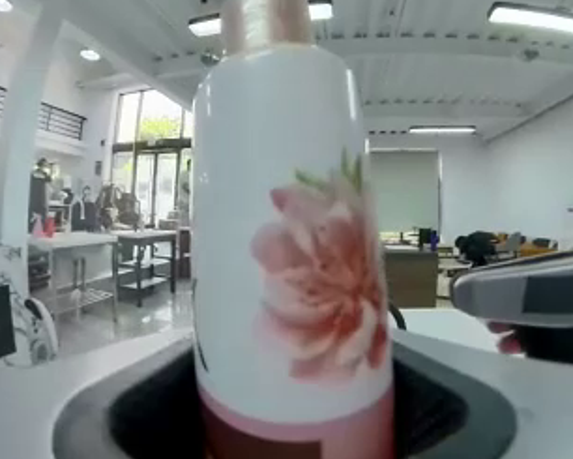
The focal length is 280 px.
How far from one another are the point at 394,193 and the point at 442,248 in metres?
1.28

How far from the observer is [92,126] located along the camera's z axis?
185.10 inches

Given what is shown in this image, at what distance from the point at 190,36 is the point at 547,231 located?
19.313 ft

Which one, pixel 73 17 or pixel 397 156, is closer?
pixel 73 17

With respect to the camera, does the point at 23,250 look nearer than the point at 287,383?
No

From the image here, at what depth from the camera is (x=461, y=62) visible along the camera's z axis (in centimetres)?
289.8

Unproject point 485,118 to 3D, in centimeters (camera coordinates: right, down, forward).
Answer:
(347.4, -181.3, 407.9)

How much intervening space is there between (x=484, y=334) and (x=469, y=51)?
2901 millimetres

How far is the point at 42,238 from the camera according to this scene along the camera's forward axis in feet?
6.35

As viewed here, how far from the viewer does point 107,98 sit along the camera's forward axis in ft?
15.88

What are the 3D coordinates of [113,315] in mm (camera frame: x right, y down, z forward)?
(-1730, 911, 2601)

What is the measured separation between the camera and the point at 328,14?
1.83 meters

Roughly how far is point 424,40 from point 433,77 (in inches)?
42.61

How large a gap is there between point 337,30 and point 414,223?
3.53 m

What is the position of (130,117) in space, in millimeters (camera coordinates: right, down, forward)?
(-3194, -2213, 5024)

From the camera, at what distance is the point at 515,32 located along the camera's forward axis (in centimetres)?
211.6

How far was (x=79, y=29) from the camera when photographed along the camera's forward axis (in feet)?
6.13

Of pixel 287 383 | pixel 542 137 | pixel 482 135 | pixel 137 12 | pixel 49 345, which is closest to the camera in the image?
pixel 287 383

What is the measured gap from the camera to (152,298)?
10.840 feet

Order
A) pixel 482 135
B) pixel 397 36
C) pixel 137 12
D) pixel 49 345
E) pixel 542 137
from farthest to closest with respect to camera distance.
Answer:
pixel 482 135
pixel 542 137
pixel 397 36
pixel 137 12
pixel 49 345

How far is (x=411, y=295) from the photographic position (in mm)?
2377

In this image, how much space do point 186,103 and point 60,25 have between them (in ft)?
7.65
